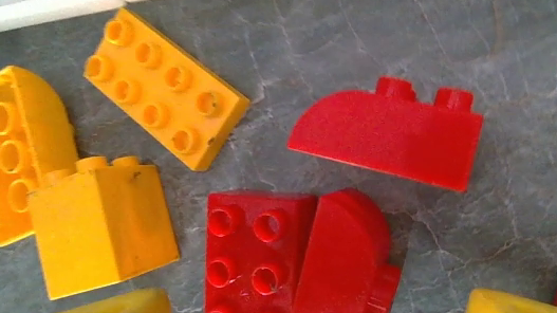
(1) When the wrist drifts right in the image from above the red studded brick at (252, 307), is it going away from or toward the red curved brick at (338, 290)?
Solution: Toward.
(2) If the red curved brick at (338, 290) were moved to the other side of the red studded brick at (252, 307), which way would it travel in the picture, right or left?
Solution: Left.
